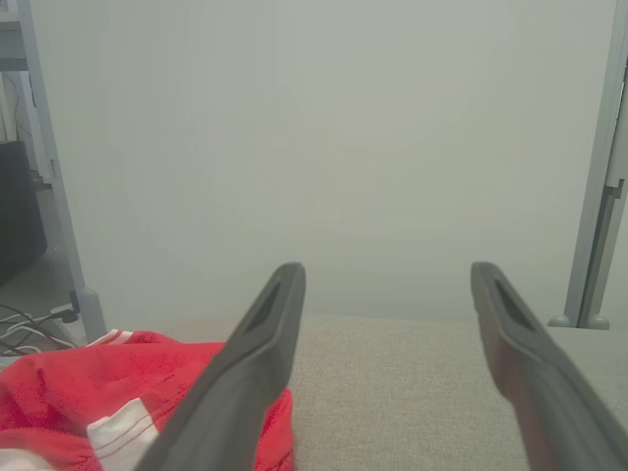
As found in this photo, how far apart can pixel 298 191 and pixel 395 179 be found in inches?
6.62

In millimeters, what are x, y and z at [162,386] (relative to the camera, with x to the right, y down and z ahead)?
(-85, 86, 264)

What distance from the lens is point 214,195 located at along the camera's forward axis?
774 millimetres

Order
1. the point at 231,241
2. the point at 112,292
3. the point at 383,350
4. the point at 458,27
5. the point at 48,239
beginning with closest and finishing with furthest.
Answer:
the point at 383,350 → the point at 458,27 → the point at 231,241 → the point at 112,292 → the point at 48,239

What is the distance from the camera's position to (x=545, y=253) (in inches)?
26.79

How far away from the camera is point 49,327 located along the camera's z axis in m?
1.26

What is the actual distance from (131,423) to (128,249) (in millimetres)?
678

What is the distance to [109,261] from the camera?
34.18 inches

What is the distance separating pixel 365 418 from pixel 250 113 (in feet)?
1.74

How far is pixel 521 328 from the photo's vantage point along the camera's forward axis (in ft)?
0.26

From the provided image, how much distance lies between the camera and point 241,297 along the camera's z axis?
0.83 m

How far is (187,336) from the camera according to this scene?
1.640 ft

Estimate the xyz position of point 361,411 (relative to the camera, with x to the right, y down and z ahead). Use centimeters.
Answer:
(3.9, 14.2, 34.3)

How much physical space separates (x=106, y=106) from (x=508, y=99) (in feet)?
2.17

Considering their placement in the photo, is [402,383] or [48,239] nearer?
[402,383]

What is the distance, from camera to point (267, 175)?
2.434ft

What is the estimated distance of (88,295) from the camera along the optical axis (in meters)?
0.90

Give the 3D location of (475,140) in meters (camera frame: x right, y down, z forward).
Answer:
(0.262, -0.155, 0.649)

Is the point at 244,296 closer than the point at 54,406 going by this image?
No

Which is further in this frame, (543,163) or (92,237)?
(92,237)

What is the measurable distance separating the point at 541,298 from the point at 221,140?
62.4cm

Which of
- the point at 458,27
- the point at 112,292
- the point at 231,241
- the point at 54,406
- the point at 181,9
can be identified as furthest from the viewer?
the point at 112,292

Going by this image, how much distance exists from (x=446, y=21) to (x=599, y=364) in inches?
20.32
